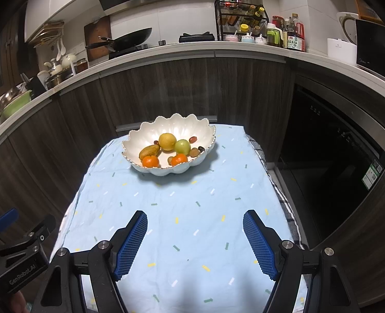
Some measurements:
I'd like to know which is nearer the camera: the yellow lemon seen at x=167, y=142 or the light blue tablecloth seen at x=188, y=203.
light blue tablecloth
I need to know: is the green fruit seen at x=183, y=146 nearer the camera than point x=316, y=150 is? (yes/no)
Yes
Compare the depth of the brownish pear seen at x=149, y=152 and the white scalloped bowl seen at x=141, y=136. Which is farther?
white scalloped bowl
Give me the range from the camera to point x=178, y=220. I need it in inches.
12.4
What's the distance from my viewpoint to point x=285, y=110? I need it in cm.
74.5
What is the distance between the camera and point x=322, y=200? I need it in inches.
18.8
